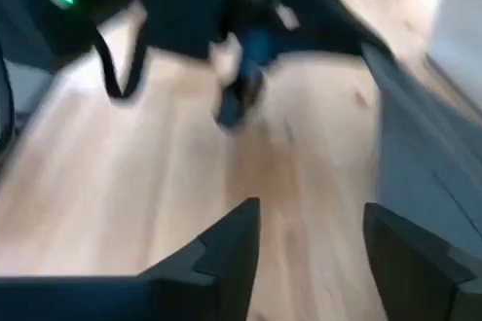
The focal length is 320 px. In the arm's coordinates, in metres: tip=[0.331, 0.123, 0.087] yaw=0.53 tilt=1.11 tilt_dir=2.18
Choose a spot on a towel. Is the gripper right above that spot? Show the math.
Towel: pixel (459, 178)
Where the gripper would land: (327, 305)
Gap right in the image ~ 0.102 m
Gap up in the image ~ 0.083 m
Image right, in the arm's axes = (cos(yaw), sin(yaw)) = (cos(0.53), sin(0.53)) = (0.863, 0.506)
Image up, in the arm's axes = (-sin(yaw), cos(yaw)) = (-0.506, 0.863)
Move = gap right * image right + gap up * image up = 0.102 * (0.863, 0.506) + 0.083 * (-0.506, 0.863) = (0.046, 0.123) m
Target = tip + move = (0.331, 0.123) + (0.046, 0.123) = (0.377, 0.246) m
Distance to move = sqrt(0.046**2 + 0.123**2) = 0.131 m
Lined up (within 0.02 m)? 0.131 >= 0.02, so no
